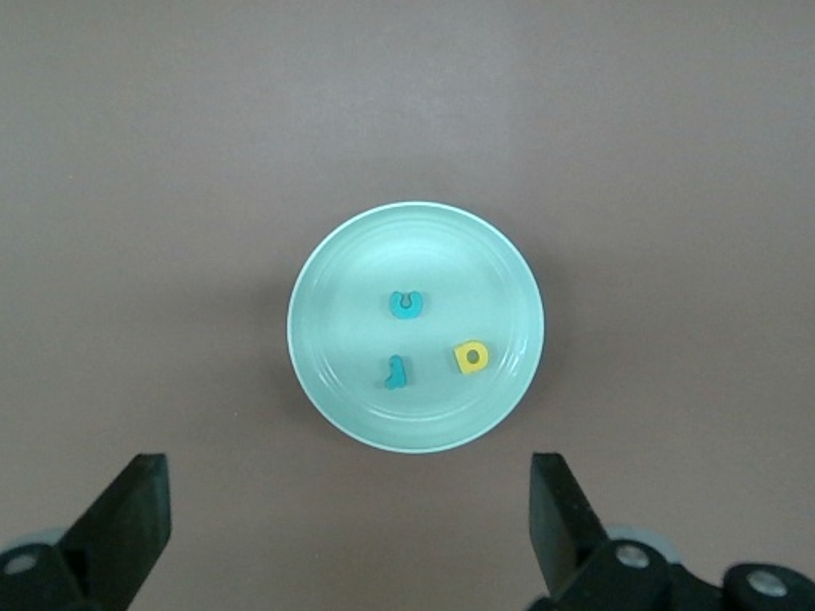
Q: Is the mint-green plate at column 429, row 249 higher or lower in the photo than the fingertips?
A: higher
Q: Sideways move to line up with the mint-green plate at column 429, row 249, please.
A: 4.1 cm right
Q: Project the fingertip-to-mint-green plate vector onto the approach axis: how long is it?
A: 33.2 cm
